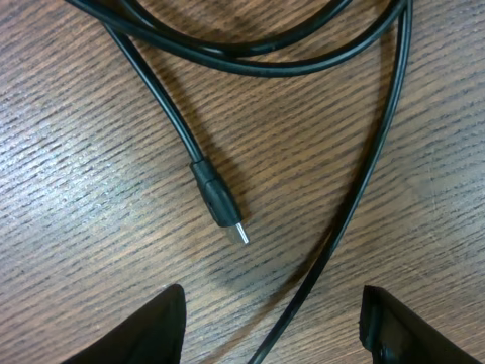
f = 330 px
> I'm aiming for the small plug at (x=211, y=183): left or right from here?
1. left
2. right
1
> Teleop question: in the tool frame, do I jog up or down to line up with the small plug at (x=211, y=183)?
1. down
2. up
2
